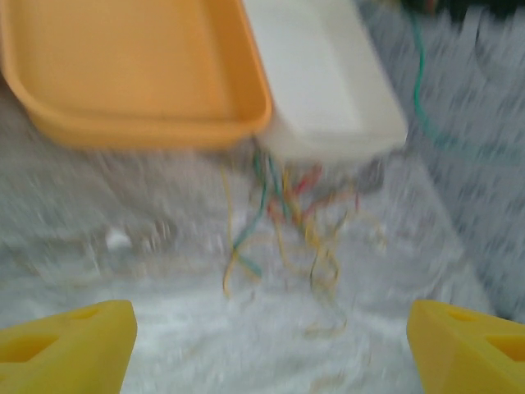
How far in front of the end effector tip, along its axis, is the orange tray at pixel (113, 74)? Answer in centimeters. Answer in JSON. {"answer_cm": 31.3}
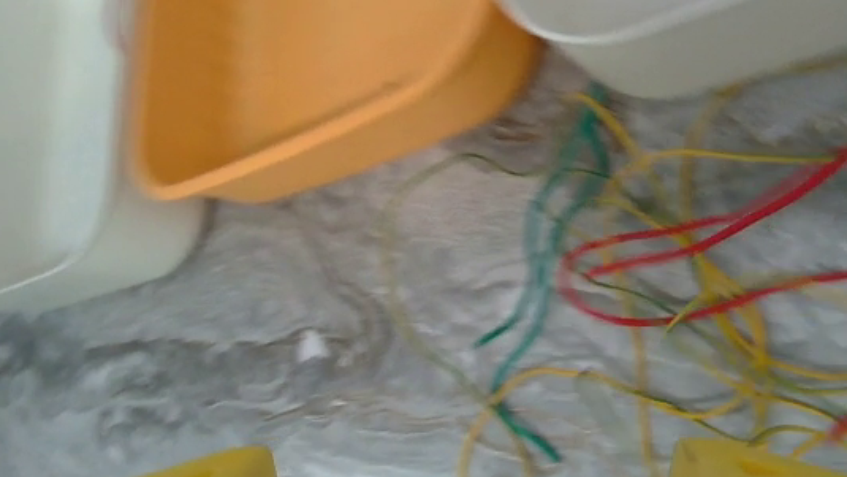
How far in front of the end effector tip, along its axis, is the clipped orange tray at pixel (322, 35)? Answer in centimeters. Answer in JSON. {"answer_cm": 33.4}
